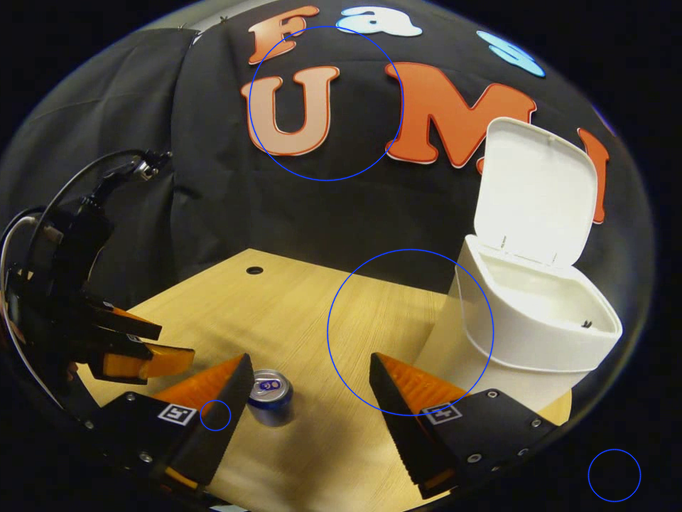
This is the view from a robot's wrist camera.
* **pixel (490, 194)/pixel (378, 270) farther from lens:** Pixel (378, 270)
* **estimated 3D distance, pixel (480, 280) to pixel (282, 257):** 69.4 centimeters
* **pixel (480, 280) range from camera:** 15.6 centimeters
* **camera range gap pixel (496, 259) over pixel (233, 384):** 16.0 centimeters
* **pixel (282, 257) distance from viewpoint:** 77.3 centimeters
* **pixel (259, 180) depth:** 63.2 centimeters
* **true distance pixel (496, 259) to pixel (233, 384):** 32.2 centimeters
